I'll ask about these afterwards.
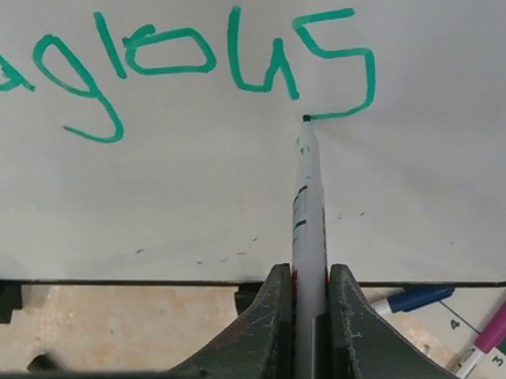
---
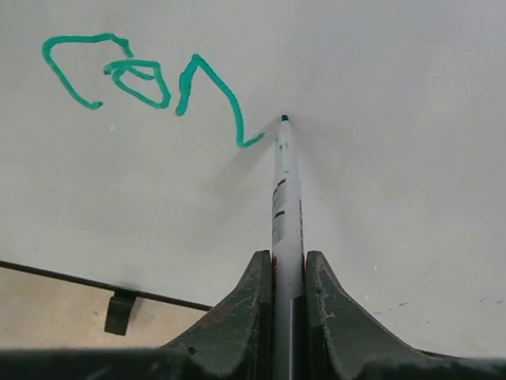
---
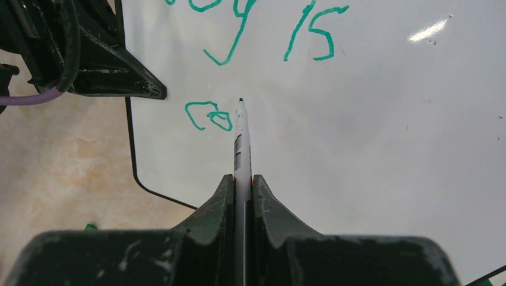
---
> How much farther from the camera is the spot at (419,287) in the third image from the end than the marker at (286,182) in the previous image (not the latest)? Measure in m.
0.132
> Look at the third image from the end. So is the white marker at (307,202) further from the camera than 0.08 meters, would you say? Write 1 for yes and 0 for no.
1
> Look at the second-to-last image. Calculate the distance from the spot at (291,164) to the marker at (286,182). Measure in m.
0.011
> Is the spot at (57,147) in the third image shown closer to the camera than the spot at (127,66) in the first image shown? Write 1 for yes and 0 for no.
0
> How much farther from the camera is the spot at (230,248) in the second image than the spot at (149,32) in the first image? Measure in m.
0.082
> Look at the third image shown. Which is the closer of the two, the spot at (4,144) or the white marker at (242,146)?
white marker at (242,146)
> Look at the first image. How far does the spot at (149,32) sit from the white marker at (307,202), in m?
0.073
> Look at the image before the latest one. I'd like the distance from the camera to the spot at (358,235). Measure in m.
0.228
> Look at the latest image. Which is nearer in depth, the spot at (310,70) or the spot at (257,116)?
spot at (310,70)
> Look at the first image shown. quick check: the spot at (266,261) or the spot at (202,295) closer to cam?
spot at (266,261)
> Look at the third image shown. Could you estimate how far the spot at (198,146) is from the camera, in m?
0.266
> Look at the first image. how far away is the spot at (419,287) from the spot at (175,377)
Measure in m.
0.284
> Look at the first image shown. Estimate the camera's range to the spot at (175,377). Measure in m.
0.034
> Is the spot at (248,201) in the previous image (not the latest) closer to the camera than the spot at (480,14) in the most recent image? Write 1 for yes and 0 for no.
0
